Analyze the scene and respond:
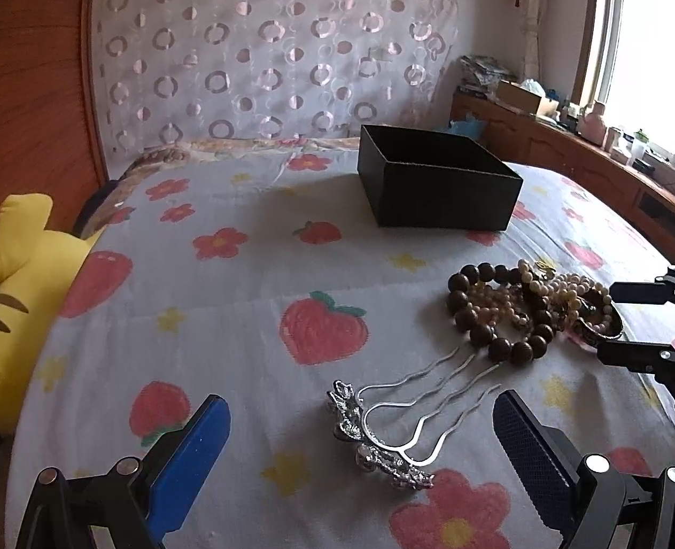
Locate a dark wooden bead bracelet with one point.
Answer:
[491, 314]

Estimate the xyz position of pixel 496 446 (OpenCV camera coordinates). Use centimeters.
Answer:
(7.4, 8.0, 12.6)

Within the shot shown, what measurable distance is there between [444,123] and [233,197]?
2.293 m

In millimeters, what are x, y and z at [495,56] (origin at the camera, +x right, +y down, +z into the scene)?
(1123, -1674, 1855)

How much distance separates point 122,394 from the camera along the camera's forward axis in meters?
0.139

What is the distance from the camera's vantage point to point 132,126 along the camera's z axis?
1.647 metres

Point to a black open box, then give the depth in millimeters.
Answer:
(435, 186), 248 millimeters

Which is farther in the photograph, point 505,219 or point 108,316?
point 505,219

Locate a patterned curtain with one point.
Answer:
[266, 46]

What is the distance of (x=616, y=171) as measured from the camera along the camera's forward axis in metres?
0.989

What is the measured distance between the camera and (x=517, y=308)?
0.634 feet

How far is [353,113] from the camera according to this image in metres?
2.011

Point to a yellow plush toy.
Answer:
[5, 286]

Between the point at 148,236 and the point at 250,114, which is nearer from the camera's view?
the point at 148,236

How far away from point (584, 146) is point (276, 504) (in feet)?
5.619

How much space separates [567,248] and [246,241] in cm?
30.2

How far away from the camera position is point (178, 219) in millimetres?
277

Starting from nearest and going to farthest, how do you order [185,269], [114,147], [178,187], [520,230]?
[185,269]
[520,230]
[178,187]
[114,147]

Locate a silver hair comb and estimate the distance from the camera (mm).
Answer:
(349, 419), 131 mm

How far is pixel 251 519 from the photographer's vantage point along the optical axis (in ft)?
0.329

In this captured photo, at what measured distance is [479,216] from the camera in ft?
0.881

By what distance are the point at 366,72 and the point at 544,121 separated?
113.0 cm
